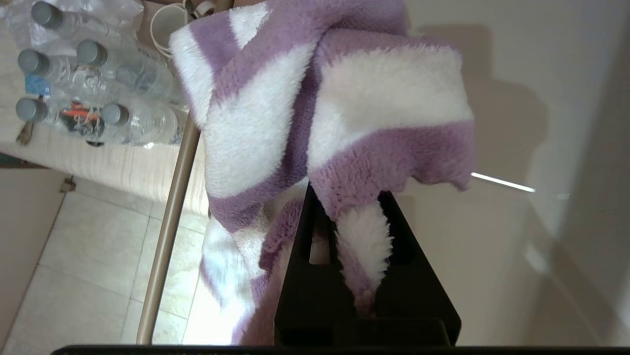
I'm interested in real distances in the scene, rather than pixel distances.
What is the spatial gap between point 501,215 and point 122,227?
110.6 centimetres

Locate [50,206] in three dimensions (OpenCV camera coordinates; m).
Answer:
(-0.834, 0.077, 1.001)

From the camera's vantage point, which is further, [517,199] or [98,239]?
[98,239]

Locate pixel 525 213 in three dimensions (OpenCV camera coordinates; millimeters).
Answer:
(140, 21, 211)

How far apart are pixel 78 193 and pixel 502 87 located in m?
1.23

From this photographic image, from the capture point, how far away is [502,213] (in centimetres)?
21.4

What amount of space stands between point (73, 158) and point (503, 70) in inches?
30.79

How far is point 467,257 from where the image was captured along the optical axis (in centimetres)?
21.6

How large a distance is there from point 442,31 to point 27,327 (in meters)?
1.51

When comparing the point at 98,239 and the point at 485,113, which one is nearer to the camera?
the point at 485,113

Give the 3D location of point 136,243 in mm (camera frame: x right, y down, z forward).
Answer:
(-572, 196, 1019)

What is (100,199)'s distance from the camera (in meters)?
1.03

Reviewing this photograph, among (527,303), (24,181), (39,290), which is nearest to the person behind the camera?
(527,303)

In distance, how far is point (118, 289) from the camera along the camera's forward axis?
1.03 metres

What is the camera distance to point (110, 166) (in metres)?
0.65

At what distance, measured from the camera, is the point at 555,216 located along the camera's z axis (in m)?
0.21

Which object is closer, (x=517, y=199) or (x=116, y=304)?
(x=517, y=199)

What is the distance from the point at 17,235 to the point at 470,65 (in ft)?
4.13

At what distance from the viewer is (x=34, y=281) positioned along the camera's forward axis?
3.548ft

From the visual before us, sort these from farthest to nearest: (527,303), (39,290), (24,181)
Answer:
(39,290) > (24,181) > (527,303)

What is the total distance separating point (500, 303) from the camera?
0.694 feet

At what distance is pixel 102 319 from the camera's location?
104.5 cm

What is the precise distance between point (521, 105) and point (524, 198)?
0.202ft
